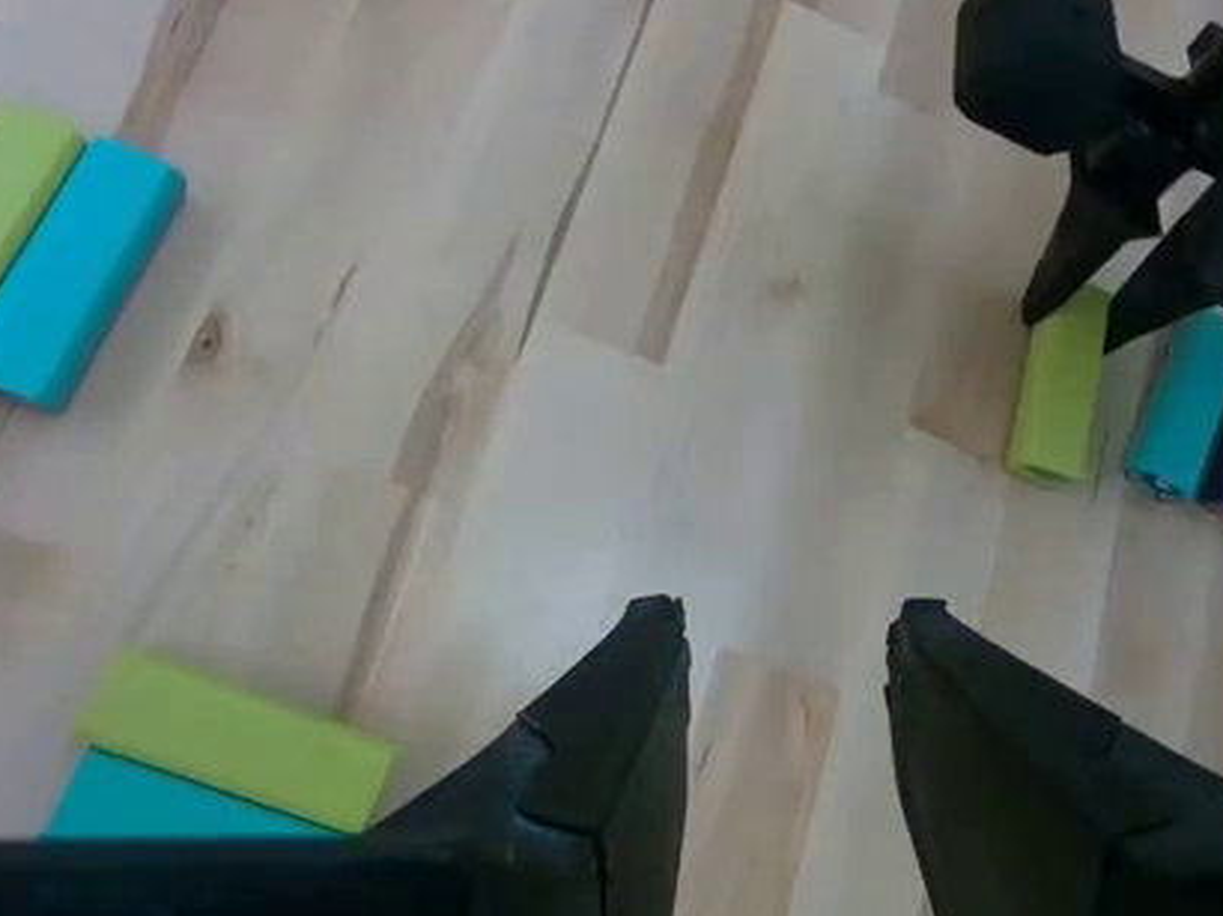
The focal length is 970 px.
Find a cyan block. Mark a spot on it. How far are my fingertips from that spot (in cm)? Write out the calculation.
Where the fingertips would meet: at (793, 641), depth: about 11.0 cm
Cyan block: at (76, 273), depth: about 25.6 cm
Ahead = object depth - fingertip depth = 25.6 - 11.0 = 14.6 cm
Right of the fingertips: about -17.8 cm
Down from the fingertips: about -7.2 cm
Straight-line distance = sqrt(ahead^2 + right^2 + down^2) = sqrt(14.6^2 + (-17.8)^2 + (-7.2)^2) = 24.1 cm
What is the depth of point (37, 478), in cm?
25.7
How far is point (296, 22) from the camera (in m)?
0.302
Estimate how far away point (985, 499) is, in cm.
33.8
